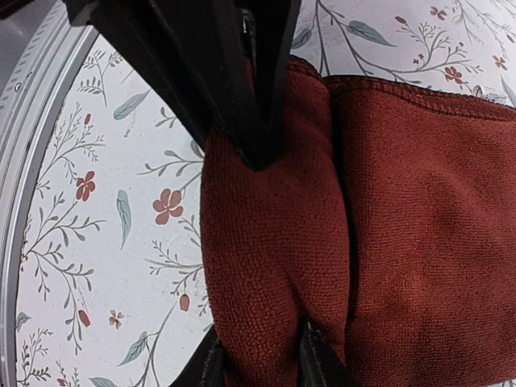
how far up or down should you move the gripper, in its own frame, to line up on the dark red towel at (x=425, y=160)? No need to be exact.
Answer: 6 cm up
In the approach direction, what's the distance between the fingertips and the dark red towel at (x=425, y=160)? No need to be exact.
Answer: 4 cm
